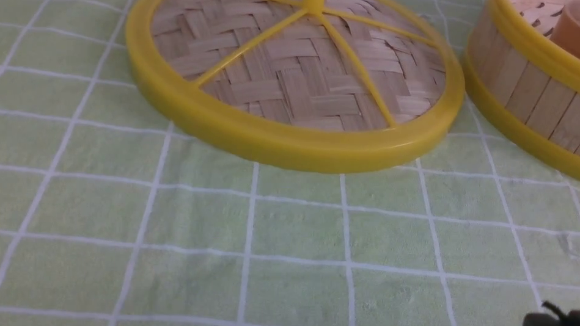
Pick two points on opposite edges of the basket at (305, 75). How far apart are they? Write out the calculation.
Actual size ≈ 20.6 cm
Edges: (135, 80), (461, 80)
Apparent size = 461 - 135 = 326 px
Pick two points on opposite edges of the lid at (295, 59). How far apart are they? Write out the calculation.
Actual size ≈ 18.2 cm
Edges: (165, 59), (442, 59)
Apparent size = 442 - 165 = 277 px
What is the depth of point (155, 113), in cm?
30.6
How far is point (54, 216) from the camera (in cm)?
24.4
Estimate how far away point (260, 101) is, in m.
0.300
